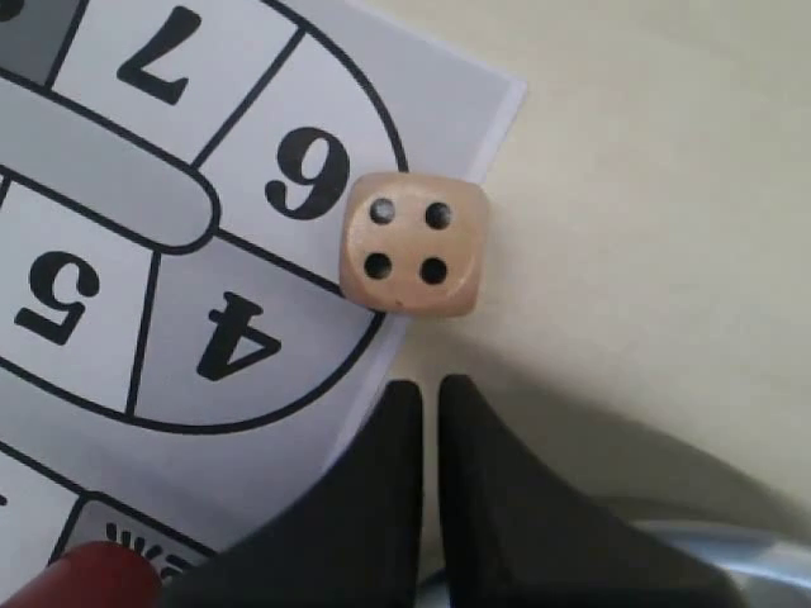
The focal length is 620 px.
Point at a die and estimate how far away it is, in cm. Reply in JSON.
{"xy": [415, 228], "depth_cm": 12.7}
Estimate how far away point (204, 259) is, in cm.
16.0
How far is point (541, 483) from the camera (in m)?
0.077
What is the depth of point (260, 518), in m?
0.162
